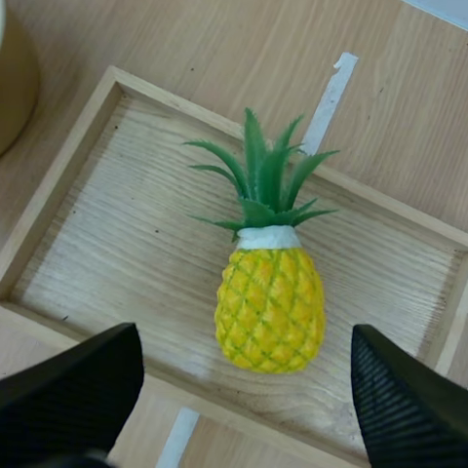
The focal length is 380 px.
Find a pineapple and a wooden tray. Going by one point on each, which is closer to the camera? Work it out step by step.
Pineapple: at (270, 319), depth ≈ 17.5 cm
Wooden tray: at (105, 251), depth ≈ 22.7 cm
Depths: 17.5 < 22.7
Answer: pineapple
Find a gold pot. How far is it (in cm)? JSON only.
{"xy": [6, 62], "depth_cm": 19.5}
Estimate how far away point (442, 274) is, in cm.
24.2
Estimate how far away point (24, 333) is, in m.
0.225
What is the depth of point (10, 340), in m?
0.224
